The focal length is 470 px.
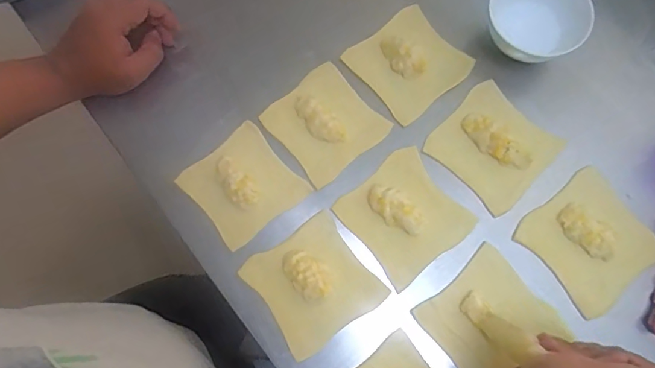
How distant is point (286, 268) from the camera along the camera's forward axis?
1.444ft

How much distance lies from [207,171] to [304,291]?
154 millimetres

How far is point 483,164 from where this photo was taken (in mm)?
476

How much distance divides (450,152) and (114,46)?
1.157ft

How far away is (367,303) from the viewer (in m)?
0.446

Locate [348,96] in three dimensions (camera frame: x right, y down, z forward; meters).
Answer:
(0.022, -0.091, 0.488)

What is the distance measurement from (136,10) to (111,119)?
120 millimetres

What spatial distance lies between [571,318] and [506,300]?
0.187 ft

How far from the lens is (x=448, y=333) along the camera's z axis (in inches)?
17.22

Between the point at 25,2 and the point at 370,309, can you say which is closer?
the point at 370,309

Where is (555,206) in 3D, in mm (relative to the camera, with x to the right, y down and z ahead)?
(227, 22, 463)

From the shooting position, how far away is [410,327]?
0.440 meters

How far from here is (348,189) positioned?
0.470m

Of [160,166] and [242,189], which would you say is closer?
[242,189]

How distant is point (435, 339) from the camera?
0.437 meters

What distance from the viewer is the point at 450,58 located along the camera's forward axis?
0.500 m

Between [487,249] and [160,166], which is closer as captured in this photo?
[487,249]

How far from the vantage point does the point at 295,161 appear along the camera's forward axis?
47.5cm

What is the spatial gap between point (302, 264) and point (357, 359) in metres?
0.102

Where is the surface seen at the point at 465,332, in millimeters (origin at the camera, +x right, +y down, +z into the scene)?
(129, 139, 436)

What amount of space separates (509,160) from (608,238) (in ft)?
0.378
